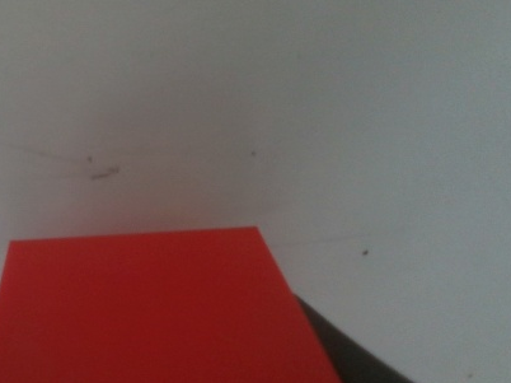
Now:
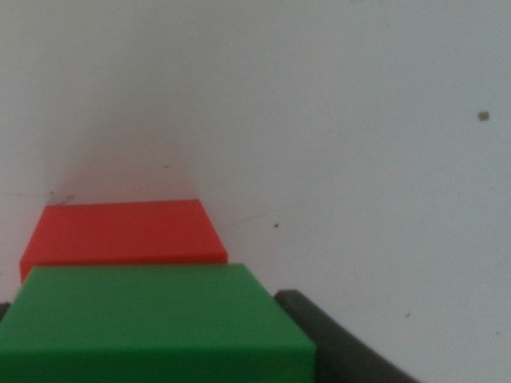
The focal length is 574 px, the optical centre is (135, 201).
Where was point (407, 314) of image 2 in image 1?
[472, 376]
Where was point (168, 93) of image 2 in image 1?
[285, 51]
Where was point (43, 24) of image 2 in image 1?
out of view
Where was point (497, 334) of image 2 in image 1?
out of view
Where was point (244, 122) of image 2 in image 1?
[370, 113]
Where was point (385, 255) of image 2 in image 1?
[474, 307]
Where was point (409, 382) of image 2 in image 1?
on the gripper
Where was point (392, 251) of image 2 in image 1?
[482, 303]
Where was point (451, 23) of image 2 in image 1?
out of view
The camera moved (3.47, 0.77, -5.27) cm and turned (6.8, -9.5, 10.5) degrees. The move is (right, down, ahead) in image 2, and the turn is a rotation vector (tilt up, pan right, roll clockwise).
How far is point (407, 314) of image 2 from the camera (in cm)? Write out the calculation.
Same point in image 1: (472, 376)
Lens distortion: small
With the camera's turn undone = (472, 376) rotated by (-6.8, 9.5, -10.5) degrees = (673, 396)
Disparity in x = 673 - 407 = 266 px
Pixels from centre = 673 - 135 = 538 px
Depth = (focal length * move right - pixels from centre * move ahead) / disparity = (574 * 3.47 - 538 * (-5.27)) / 266 = (1991.78 - (-2835.26)) / 266 = 4827.04 / 266 = 18.1 cm
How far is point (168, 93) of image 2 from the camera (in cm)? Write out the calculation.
Same point in image 1: (285, 51)
Lens distortion: small
With the camera's turn undone = (285, 51) rotated by (-6.8, 9.5, -10.5) degrees = (361, 81)
Disparity in x = 361 - 168 = 193 px
Pixels from centre = 361 - 135 = 226 px
Depth = (focal length * move right - pixels from centre * move ahead) / disparity = (574 * 3.47 - 226 * (-5.27)) / 193 = (1991.78 - (-1191.02)) / 193 = 3182.8 / 193 = 16.5 cm
